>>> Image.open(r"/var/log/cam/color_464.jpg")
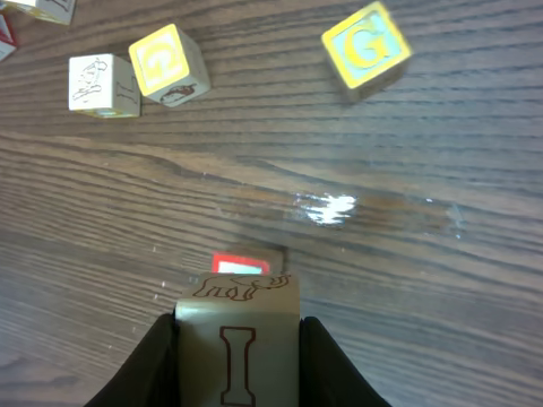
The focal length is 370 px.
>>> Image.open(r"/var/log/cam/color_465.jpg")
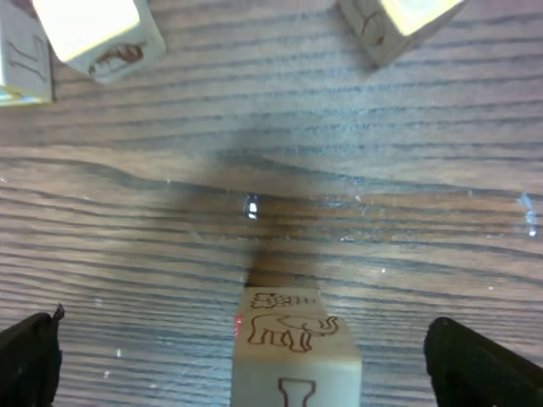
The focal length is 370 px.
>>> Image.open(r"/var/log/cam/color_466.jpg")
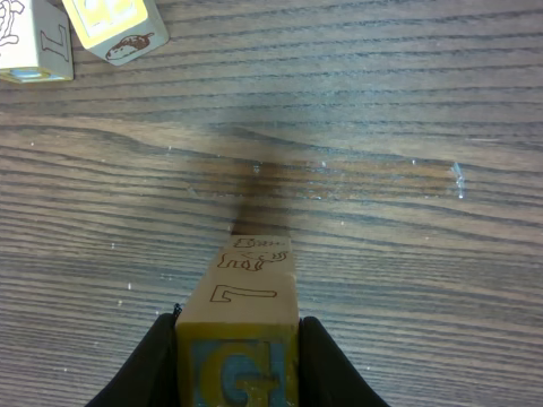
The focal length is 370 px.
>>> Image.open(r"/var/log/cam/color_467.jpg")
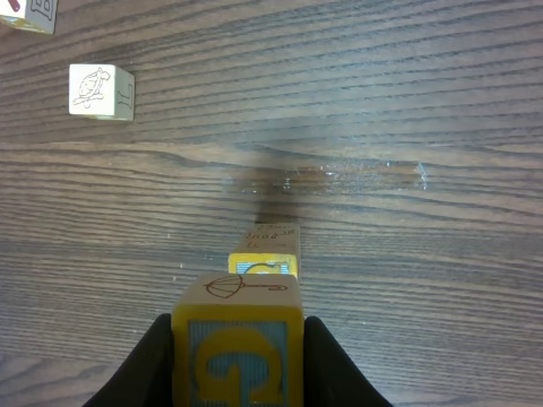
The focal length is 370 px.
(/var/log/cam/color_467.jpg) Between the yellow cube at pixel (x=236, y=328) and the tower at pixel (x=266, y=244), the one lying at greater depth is the tower.
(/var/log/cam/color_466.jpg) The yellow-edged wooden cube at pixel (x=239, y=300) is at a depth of 9.3 cm.
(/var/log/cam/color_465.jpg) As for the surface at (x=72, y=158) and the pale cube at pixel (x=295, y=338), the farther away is the surface at (x=72, y=158).
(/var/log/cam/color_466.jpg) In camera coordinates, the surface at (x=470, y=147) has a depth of 17.5 cm.
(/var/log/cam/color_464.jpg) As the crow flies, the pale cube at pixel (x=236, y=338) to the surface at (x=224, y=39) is 18.3 cm.
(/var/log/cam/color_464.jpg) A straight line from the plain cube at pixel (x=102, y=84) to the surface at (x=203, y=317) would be 16.9 cm long.
